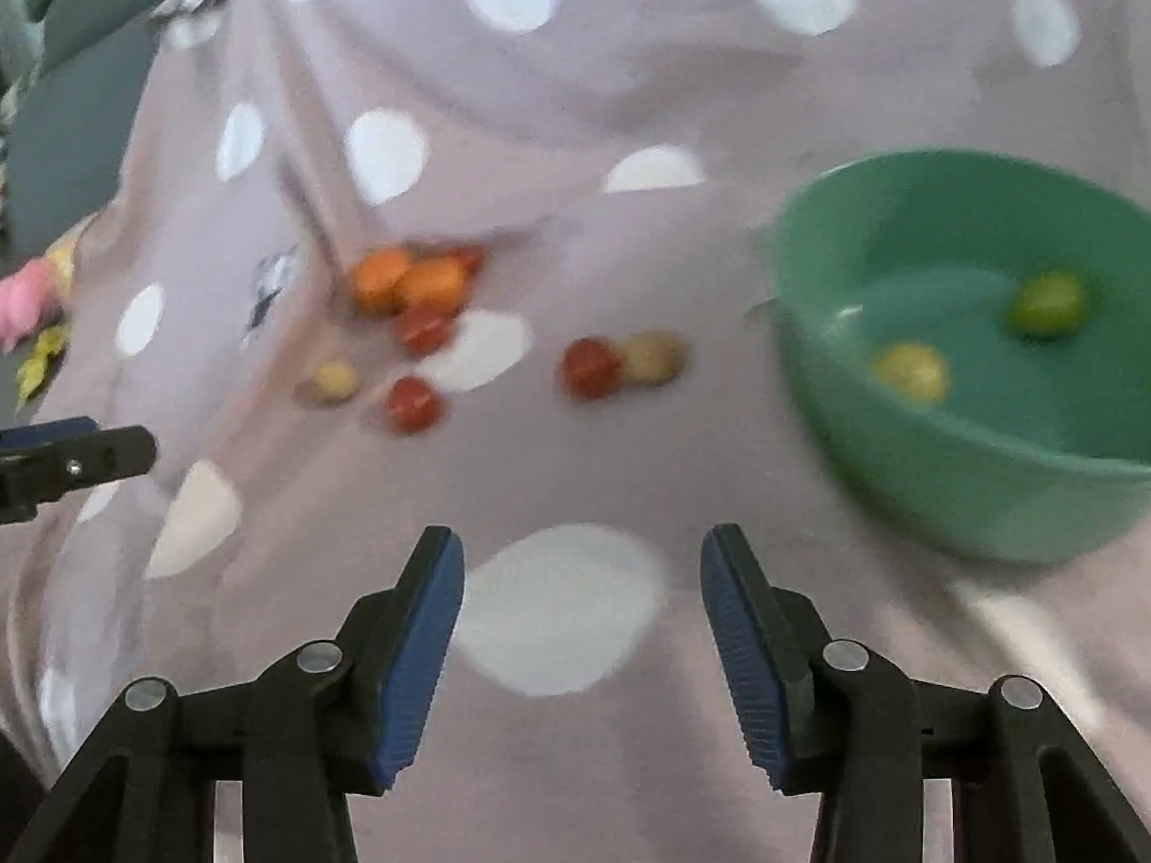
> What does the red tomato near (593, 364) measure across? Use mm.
About 29 millimeters.
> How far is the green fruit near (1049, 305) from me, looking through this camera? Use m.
About 0.231 meters.
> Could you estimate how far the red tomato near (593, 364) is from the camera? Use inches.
About 10.9 inches.
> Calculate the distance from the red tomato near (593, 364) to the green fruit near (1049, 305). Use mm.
About 223 millimeters.
